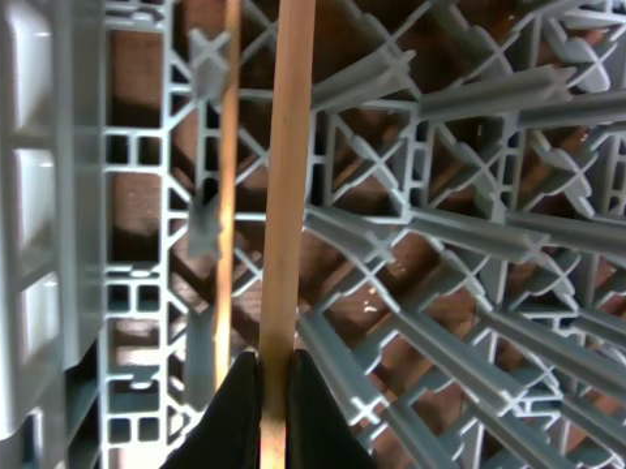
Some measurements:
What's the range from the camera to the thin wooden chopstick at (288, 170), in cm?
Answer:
8.5 centimeters.
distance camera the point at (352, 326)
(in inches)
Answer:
9.1 inches.
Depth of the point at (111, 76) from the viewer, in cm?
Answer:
17.8 centimeters.
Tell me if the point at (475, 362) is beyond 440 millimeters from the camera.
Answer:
No.
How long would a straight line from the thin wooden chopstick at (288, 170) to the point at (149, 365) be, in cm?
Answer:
16.1 centimeters.
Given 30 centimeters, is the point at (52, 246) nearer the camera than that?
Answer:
Yes.
